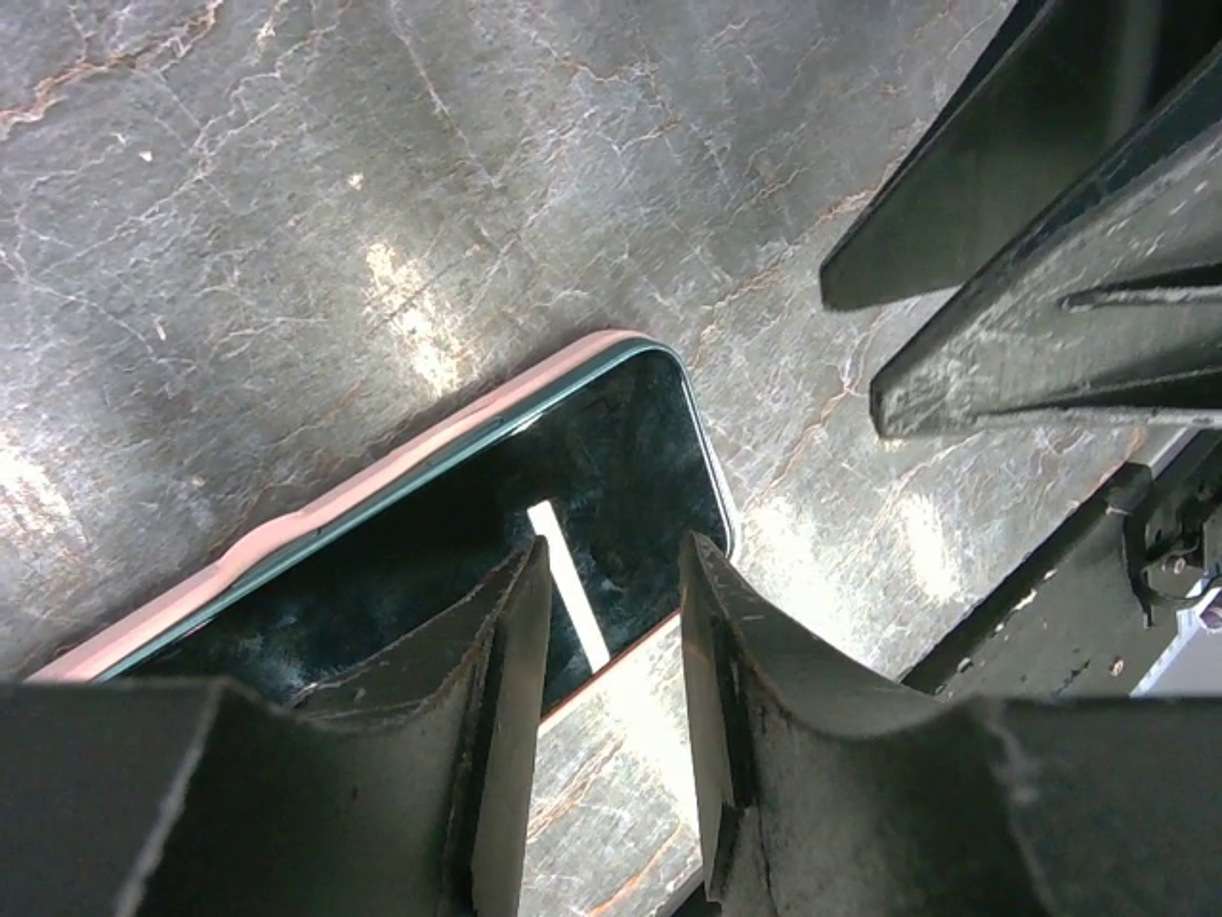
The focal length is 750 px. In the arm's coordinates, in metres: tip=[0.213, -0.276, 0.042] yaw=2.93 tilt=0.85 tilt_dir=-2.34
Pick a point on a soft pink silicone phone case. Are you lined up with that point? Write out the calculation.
Soft pink silicone phone case: at (83, 663)
Spot straight below the gripper: (566, 531)
Error right in the picture ≈ -0.091 m
Error up in the picture ≈ -0.012 m
Picture right, in the arm's axes = (cos(yaw), sin(yaw)) = (cos(2.93), sin(2.93)) = (-0.978, 0.210)
Picture up, in the arm's axes = (-sin(yaw), cos(yaw)) = (-0.210, -0.978)
Move = error right * picture right + error up * picture up = -0.091 * (-0.978, 0.210) + (-0.012) * (-0.210, -0.978) = (0.092, -0.007) m
New position = tip + move = (0.213, -0.276) + (0.092, -0.007) = (0.305, -0.283) m
Length of the move = sqrt(0.092^2 + (-0.007)^2) = 0.092 m
Lined up (within 0.02 m)? 0.092 >= 0.02, so no
